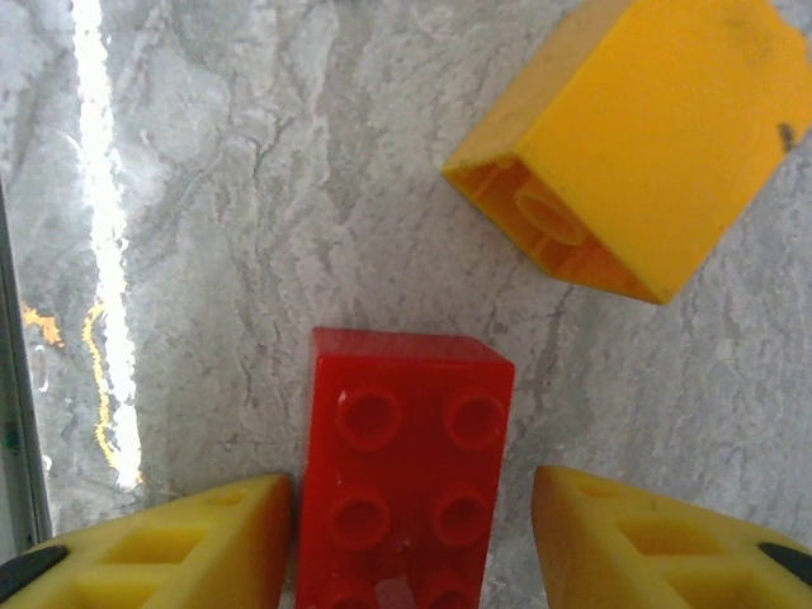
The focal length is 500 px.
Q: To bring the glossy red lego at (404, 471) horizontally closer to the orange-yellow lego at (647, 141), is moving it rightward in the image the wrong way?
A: no
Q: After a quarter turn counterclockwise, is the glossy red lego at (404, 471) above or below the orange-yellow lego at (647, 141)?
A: below
